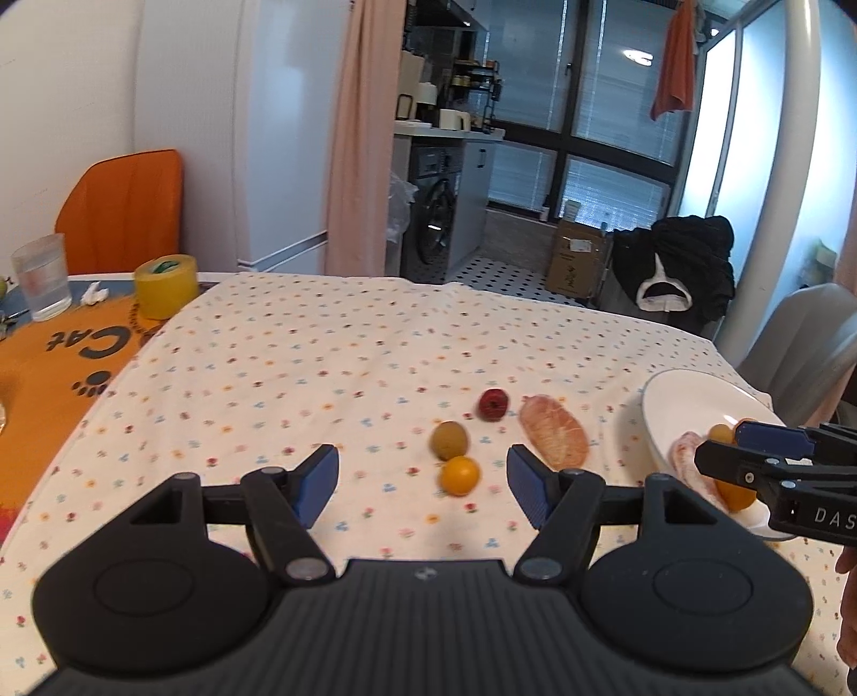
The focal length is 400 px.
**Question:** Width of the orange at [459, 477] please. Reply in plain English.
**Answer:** From the image, the width of the orange at [459, 477] is estimated at 26 mm.

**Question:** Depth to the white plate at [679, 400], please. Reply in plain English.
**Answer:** The z-distance from the camera to the white plate at [679, 400] is 318 mm.

